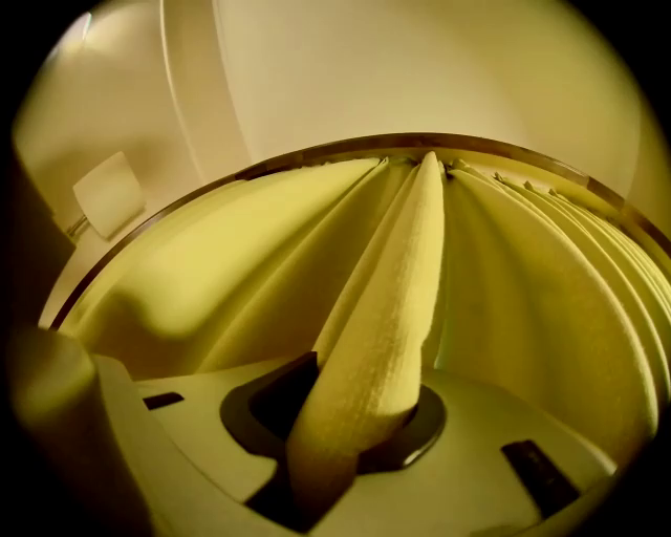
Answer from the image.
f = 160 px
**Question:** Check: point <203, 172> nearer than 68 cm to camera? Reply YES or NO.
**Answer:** NO

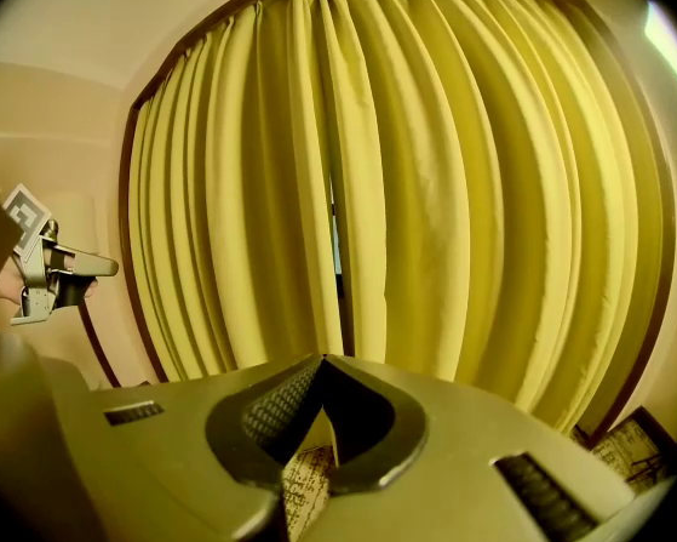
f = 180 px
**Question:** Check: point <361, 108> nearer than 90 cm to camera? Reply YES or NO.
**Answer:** YES

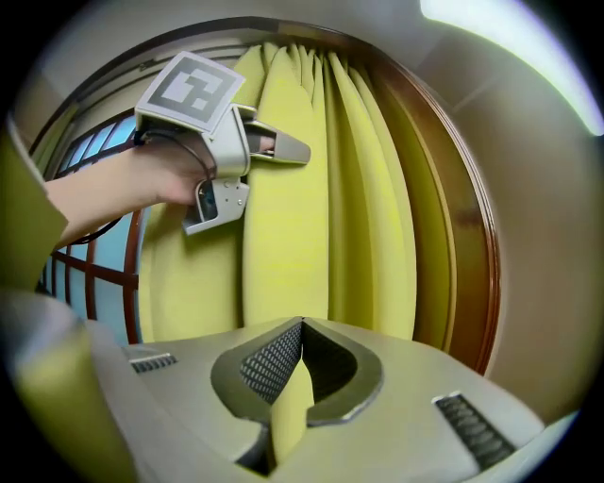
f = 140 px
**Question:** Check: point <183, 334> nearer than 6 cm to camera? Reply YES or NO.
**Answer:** NO

